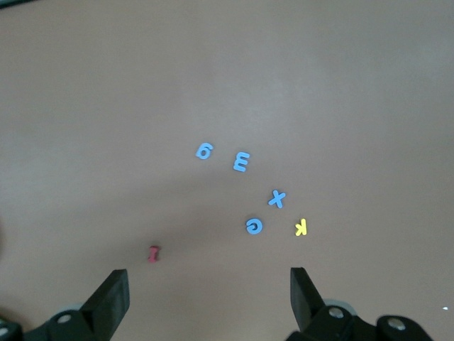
Lining my fingers up with the blue group at pixel column 241, row 162 takes a sideways move of 40 millimetres right.
Counting only the direction the gripper points, the blue group at pixel column 241, row 162 is ahead of the jaw tips by 386 millimetres.
